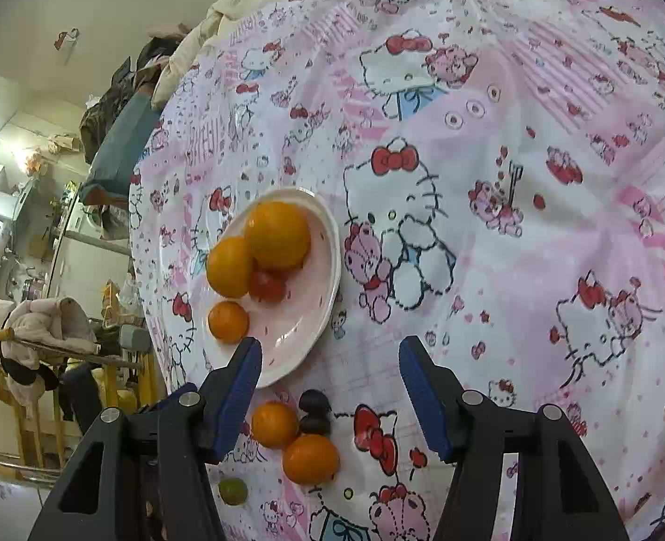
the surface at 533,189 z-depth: 5.9 inches
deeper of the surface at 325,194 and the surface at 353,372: the surface at 325,194
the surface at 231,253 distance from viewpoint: 10.5 inches
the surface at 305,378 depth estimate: 9.1 inches
